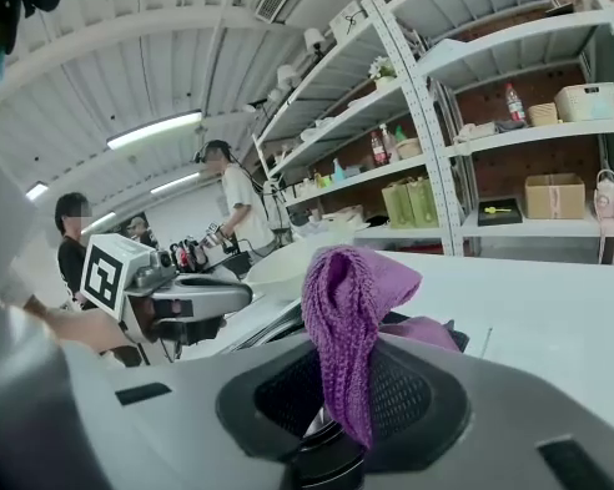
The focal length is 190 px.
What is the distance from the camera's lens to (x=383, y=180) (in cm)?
173.7

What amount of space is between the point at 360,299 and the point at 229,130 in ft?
14.725

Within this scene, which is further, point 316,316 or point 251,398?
point 316,316

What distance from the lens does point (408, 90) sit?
26.65 inches

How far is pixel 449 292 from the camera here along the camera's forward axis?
261 mm

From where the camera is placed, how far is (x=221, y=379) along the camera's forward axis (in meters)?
0.061

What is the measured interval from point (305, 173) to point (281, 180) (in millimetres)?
382

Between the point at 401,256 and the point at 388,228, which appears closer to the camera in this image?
the point at 401,256

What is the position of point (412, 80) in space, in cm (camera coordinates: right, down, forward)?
(47.3, -81.3, 64.3)

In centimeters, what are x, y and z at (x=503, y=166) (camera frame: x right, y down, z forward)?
(133.2, -55.8, 81.5)

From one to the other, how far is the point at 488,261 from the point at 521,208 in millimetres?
855

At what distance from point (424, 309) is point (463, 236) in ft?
2.727

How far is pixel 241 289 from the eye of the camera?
0.213m

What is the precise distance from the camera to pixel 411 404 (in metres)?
0.055

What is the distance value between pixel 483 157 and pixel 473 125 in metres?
0.491

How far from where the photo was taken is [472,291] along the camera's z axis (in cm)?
23.3

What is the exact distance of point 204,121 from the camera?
106.76 inches

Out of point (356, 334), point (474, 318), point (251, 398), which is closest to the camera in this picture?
point (251, 398)

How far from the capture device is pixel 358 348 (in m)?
0.082

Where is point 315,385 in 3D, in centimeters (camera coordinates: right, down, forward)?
(0.2, 7.4, 8.7)

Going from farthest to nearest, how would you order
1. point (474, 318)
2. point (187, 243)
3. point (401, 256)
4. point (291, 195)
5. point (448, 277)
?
1. point (187, 243)
2. point (291, 195)
3. point (401, 256)
4. point (448, 277)
5. point (474, 318)

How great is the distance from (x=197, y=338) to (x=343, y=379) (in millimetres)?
209

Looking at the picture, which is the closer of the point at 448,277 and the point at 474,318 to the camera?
the point at 474,318
